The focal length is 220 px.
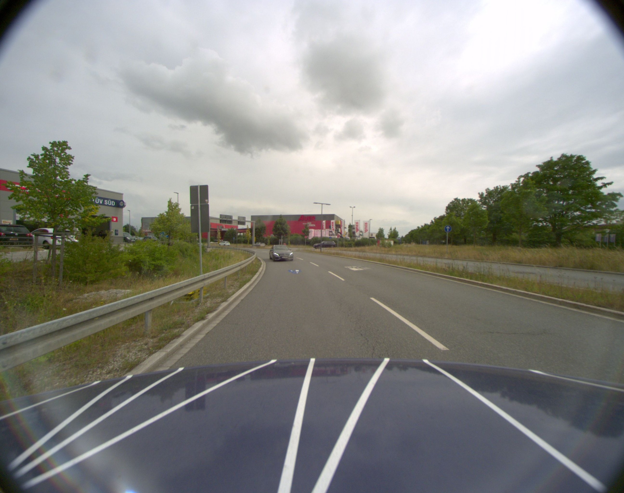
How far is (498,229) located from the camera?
39.7 metres

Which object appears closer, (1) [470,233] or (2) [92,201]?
(2) [92,201]

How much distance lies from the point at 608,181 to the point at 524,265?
23937 millimetres

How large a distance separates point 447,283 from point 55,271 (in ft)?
47.4

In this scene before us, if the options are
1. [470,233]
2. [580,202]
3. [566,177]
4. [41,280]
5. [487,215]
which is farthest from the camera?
[470,233]

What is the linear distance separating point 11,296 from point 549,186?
4136cm

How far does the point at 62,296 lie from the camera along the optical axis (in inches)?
292

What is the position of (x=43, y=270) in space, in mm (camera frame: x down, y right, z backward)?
(902, -11213, -9121)

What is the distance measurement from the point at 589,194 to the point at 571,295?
28.9m

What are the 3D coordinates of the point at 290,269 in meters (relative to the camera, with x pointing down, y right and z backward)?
(1.34, -1.47, -14.23)

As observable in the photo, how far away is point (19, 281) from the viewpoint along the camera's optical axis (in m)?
7.79

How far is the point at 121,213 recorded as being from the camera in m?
30.8

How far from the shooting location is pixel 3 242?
43.9 ft

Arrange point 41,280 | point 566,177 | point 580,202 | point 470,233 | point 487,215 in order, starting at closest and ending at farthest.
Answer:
point 41,280, point 580,202, point 566,177, point 487,215, point 470,233

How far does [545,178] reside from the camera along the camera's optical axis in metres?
26.3

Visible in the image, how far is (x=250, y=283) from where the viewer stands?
30.0ft

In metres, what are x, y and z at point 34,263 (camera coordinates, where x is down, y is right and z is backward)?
(0.61, -11.85, -9.32)

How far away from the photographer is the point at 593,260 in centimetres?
1114

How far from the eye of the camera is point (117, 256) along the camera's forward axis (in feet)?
31.2

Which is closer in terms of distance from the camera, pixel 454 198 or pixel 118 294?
pixel 118 294

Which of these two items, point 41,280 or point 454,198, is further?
point 454,198

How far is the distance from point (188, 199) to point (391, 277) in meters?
8.47

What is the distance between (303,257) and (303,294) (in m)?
16.6
